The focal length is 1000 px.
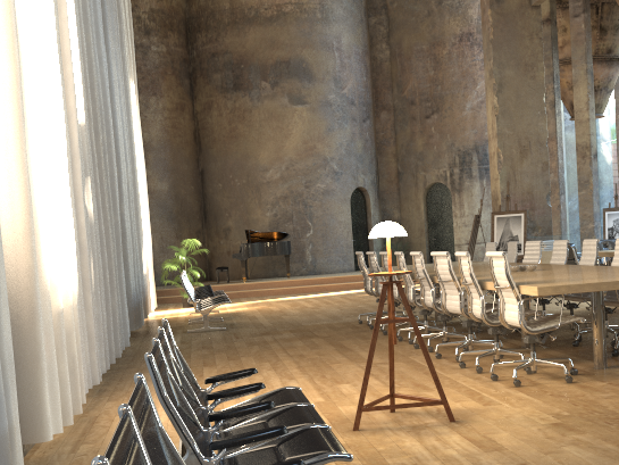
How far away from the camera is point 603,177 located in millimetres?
43260

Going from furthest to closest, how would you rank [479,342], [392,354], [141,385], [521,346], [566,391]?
[521,346] → [479,342] → [566,391] → [392,354] → [141,385]

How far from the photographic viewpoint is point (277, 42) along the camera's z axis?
26.6m

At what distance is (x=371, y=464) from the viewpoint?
16.9 feet

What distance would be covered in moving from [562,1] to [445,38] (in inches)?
221

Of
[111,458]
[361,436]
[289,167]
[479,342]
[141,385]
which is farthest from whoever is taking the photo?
[289,167]

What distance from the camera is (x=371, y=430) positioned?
610cm

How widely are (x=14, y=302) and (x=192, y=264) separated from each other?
21.2 metres

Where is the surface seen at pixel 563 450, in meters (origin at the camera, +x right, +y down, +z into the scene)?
(1.34, 1.15, 5.11)

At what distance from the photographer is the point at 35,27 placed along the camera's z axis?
6800 millimetres

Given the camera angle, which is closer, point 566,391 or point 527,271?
point 566,391

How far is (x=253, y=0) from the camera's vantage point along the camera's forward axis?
26.6 m

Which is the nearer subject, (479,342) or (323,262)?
(479,342)

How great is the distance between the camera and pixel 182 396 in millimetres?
4077

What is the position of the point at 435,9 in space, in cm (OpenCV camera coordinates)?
(344, -599, 2754)

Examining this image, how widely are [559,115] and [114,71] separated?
1068cm

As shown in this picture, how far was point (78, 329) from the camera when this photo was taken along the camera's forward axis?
7.60m

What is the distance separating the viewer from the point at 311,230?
87.2 feet

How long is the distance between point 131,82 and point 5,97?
1305 cm

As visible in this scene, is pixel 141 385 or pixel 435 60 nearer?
pixel 141 385

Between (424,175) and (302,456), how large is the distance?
24574 millimetres

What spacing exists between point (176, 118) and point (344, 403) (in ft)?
68.0

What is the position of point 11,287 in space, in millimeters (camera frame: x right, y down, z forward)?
(-1778, 334, 6100)
